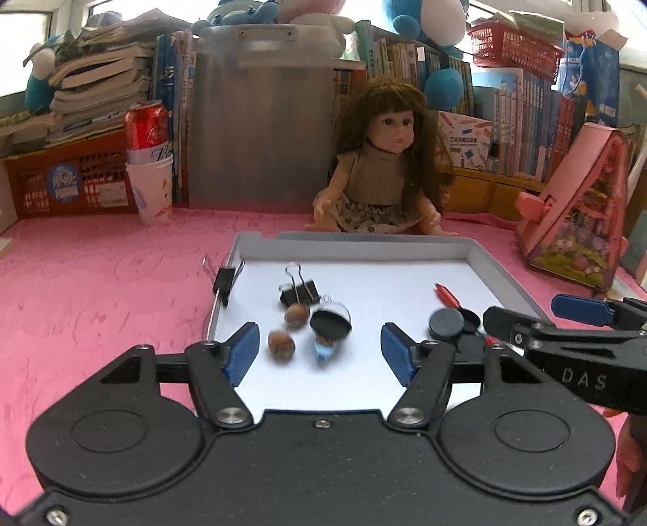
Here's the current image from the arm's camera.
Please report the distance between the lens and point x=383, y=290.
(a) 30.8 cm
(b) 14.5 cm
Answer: (a)
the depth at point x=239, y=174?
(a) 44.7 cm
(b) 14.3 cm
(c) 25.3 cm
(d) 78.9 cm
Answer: (a)
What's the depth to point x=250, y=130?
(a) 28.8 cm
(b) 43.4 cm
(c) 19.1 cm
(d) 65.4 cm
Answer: (b)
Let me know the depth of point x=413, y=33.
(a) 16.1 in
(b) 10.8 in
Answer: (a)
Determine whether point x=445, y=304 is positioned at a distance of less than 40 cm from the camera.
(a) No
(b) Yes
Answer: (b)
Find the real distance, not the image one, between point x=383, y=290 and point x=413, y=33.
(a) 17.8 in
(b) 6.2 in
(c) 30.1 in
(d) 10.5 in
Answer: (a)
